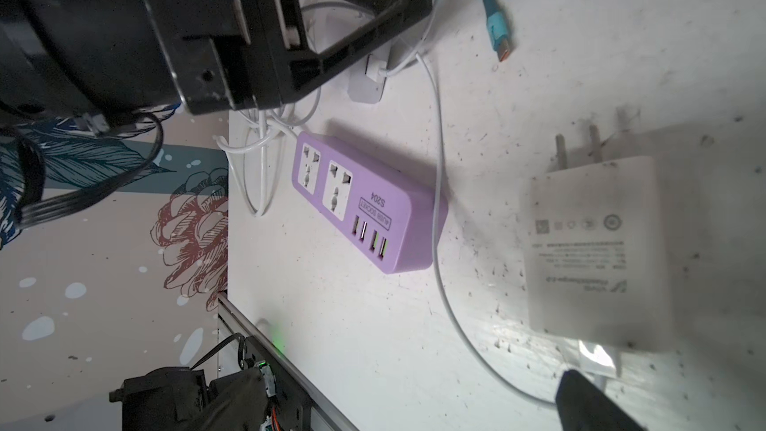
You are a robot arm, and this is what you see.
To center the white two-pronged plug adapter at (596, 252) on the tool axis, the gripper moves 6cm to the right and 3cm up.
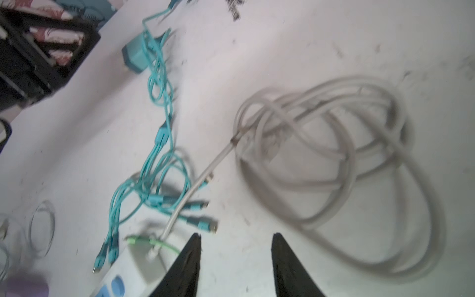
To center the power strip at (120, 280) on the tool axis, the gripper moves 13cm to the left and 13cm down.
